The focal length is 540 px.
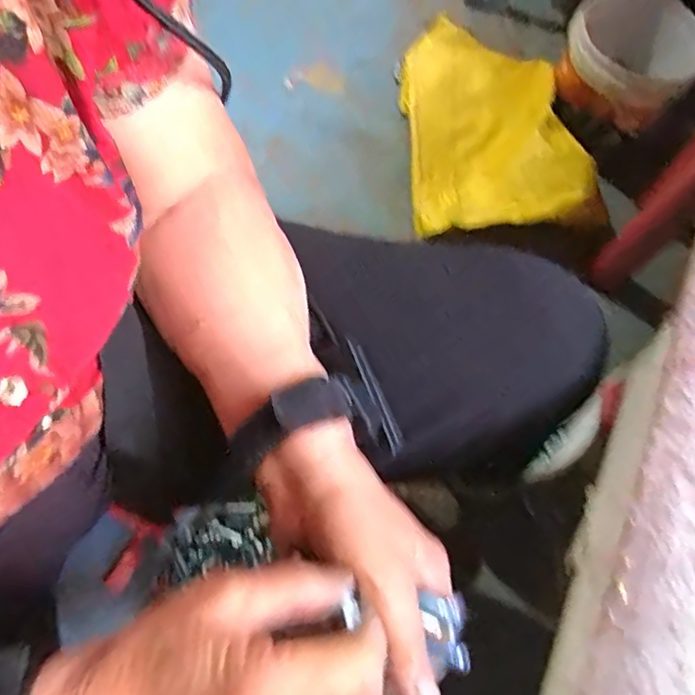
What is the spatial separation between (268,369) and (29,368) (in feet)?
0.353

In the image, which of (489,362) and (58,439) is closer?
(58,439)

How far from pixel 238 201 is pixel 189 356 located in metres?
0.093

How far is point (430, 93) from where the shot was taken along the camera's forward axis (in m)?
0.936

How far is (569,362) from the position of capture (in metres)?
0.657

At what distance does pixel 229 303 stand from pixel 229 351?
27 millimetres

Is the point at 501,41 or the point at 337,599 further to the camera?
the point at 501,41

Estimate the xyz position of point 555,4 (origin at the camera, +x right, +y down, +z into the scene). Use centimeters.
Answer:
(39.4, -64.9, 102.9)

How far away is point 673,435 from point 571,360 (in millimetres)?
399

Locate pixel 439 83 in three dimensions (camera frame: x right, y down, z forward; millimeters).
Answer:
(161, -461, 949)

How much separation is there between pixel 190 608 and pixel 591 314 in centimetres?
54.6

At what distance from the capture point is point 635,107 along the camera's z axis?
0.818 meters

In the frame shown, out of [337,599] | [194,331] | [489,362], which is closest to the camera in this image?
[337,599]

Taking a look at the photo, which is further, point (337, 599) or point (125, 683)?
point (337, 599)

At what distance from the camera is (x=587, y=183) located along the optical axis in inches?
32.68

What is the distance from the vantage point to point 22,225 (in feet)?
0.711

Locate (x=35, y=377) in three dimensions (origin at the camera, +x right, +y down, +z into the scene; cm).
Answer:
(-14.2, 1.3, 24.6)

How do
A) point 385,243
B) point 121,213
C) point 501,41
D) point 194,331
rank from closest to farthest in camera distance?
point 121,213, point 194,331, point 385,243, point 501,41

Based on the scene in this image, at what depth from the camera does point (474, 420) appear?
80.4cm

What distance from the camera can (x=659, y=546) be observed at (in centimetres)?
24.3

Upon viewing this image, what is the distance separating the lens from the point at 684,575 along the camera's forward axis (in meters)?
0.237

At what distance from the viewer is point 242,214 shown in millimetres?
310

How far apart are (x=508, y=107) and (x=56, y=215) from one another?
2.705ft
